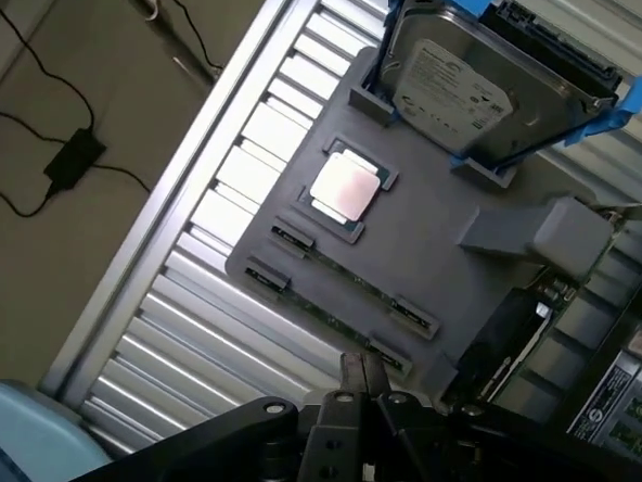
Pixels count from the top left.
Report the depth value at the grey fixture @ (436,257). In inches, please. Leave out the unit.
12.8
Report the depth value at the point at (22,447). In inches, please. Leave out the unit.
11.9
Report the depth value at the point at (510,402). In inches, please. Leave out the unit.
13.3
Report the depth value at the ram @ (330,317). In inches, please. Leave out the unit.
12.9
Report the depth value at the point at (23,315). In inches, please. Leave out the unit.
48.0
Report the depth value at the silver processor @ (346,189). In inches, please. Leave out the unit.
12.3
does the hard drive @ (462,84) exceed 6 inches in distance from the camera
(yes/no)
Yes.
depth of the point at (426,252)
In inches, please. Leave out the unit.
12.8
